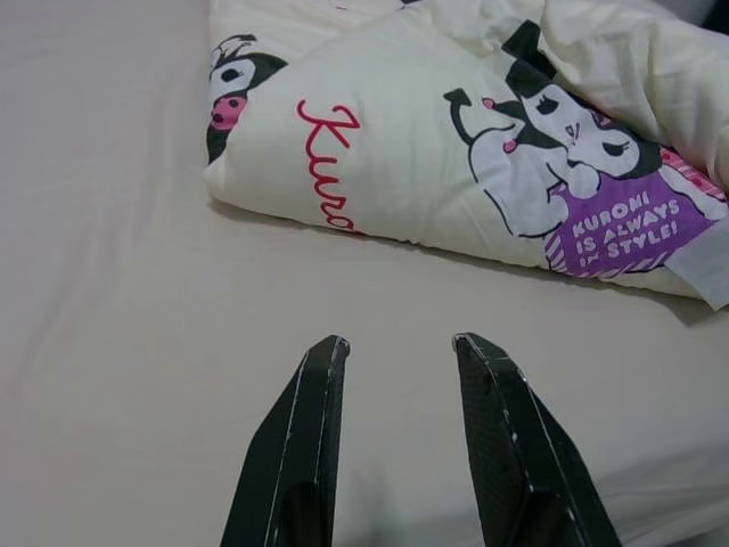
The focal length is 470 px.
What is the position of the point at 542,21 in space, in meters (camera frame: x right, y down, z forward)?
(0.162, -0.231, 0.427)

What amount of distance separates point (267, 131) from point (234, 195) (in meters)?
0.063

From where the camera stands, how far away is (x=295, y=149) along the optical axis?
1.144 ft

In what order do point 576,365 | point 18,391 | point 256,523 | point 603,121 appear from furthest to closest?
point 603,121 → point 576,365 → point 18,391 → point 256,523

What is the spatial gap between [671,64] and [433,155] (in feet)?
0.632

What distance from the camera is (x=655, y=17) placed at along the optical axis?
0.368m

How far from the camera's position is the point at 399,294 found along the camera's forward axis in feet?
1.162

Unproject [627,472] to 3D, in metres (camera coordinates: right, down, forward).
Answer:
(0.166, 0.127, 0.296)

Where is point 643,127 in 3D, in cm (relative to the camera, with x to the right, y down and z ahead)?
(22.1, -11.6, 37.0)

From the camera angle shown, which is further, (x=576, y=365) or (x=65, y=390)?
(x=576, y=365)

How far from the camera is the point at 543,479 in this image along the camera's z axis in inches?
2.70

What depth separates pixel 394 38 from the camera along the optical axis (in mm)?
423

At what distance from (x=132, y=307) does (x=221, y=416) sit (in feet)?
0.366

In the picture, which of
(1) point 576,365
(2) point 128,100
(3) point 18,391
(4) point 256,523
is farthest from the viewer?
(2) point 128,100

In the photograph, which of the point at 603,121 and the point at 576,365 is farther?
the point at 603,121

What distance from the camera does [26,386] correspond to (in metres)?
0.286

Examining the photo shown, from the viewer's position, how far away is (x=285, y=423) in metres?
0.077

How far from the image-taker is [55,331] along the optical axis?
0.313 m

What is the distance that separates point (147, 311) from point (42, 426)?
0.091 m

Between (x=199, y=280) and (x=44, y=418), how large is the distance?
5.01 inches

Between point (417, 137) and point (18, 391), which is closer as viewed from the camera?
point (18, 391)

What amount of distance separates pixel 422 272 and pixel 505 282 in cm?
6.7

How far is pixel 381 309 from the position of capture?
343 millimetres
